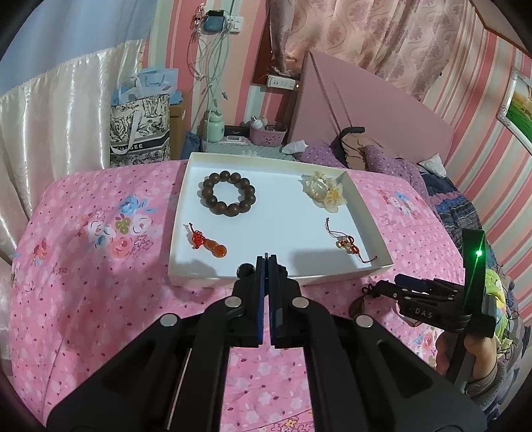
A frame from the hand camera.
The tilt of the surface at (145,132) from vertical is 18 deg.
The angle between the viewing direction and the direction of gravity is 41 deg.
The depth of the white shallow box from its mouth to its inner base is 3cm.
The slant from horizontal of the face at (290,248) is 1 deg.
